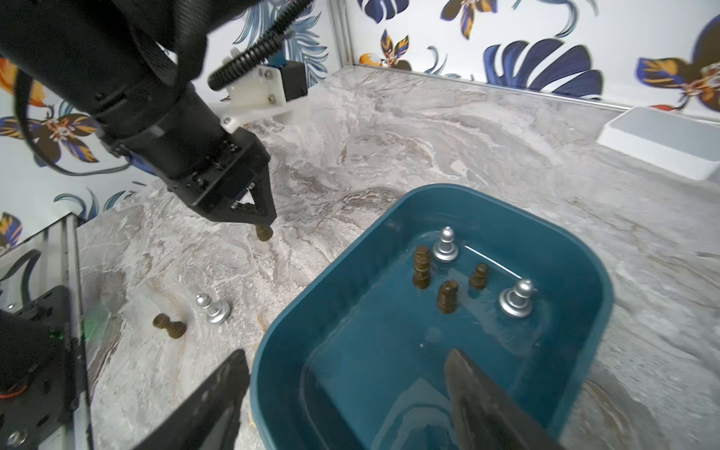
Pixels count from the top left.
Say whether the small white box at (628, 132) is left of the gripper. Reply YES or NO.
NO.
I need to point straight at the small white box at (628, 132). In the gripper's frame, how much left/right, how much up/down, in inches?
You'd move 13.7 in to the right and 1.5 in up.
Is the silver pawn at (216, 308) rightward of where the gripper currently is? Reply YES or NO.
NO.
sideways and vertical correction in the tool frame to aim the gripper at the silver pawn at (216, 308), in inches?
To line the gripper up with the silver pawn at (216, 308) in its own frame, it should move 5.7 in to the left and 4.5 in down.
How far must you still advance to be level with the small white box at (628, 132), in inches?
Close to 10.5 in.
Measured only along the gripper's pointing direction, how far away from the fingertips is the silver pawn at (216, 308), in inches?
5.5 in in the pointing direction.
